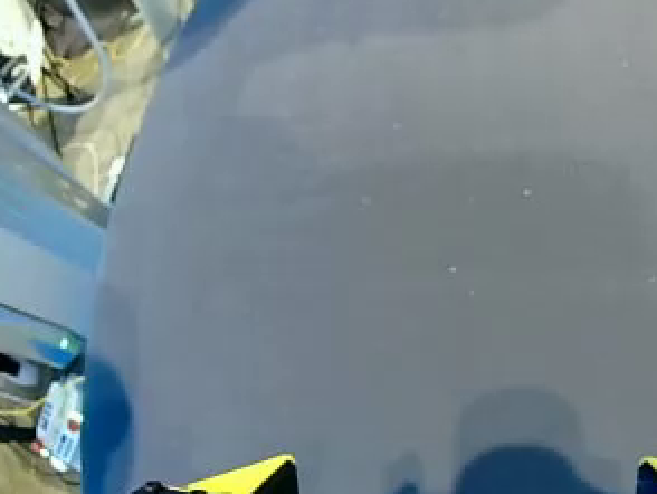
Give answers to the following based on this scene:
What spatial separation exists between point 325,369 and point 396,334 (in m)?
0.049

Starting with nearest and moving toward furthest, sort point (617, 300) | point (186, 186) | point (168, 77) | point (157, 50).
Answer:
point (617, 300), point (186, 186), point (168, 77), point (157, 50)

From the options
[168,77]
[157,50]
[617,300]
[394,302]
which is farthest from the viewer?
[157,50]

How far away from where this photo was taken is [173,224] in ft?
1.217

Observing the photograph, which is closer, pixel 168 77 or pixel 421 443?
pixel 421 443

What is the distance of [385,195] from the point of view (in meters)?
0.303

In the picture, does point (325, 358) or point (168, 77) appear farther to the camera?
point (168, 77)

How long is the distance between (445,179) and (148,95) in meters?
1.875

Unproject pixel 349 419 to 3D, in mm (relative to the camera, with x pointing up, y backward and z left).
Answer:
(-98, -257, -9)

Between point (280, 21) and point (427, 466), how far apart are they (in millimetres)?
407

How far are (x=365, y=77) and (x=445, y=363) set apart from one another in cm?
22.8

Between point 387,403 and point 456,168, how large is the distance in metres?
0.152

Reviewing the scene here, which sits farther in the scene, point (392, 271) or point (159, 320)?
point (159, 320)

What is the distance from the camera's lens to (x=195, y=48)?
46.8 centimetres

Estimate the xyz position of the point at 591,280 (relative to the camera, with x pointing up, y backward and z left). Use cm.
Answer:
(-1.7, -23.2, -14.5)

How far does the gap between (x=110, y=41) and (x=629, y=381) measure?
2845 millimetres

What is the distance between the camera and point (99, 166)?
181.0cm

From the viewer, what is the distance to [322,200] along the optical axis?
0.321m

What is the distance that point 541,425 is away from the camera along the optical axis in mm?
214

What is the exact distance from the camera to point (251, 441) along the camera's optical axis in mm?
276

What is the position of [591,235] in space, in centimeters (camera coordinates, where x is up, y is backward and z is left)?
(0.9, -24.1, -15.0)

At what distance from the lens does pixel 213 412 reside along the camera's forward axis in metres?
0.294

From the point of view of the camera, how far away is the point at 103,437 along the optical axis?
32.8 cm
